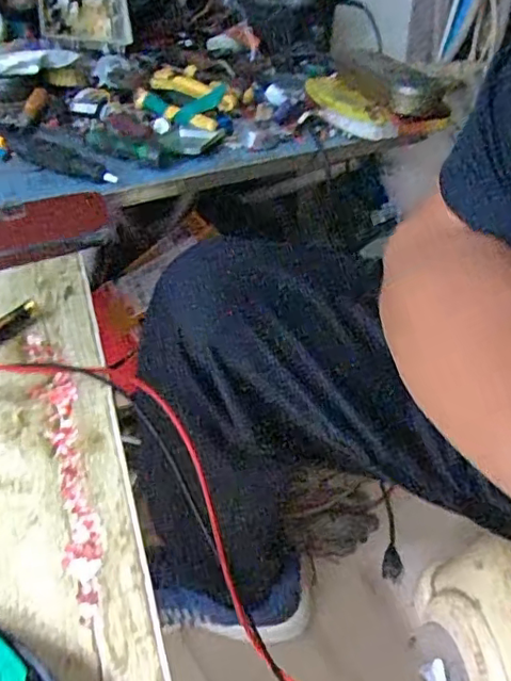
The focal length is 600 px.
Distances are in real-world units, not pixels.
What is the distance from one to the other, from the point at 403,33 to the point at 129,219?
0.794 metres

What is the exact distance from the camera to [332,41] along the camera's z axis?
1.051 m

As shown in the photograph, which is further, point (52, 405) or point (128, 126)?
point (128, 126)

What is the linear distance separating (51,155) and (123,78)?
0.654 feet

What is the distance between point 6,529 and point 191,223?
574 mm

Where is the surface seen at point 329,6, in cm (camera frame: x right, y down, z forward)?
(12.3, -56.5, 100.8)

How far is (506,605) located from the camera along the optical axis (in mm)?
607

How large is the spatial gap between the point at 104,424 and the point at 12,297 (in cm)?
14.9

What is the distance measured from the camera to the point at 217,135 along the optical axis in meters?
0.701

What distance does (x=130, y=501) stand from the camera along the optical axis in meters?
0.338

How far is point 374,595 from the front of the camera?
2.584ft

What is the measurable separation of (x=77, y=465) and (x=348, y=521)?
58.4cm

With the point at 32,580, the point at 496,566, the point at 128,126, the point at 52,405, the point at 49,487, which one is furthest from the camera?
the point at 128,126

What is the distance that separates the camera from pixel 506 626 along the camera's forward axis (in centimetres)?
60.5

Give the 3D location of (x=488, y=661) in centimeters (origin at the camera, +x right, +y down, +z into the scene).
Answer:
(23.0, 31.9, 61.7)

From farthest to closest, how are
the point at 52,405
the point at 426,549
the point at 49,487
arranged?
the point at 426,549 → the point at 52,405 → the point at 49,487

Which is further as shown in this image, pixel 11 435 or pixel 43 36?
pixel 43 36

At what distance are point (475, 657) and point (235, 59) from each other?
845 mm

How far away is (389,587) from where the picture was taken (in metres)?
0.794

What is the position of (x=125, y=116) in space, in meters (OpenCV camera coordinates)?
(-0.163, -0.280, 0.730)

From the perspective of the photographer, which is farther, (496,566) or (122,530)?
(496,566)

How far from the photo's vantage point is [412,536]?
2.751 feet

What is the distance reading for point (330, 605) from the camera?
0.772 metres
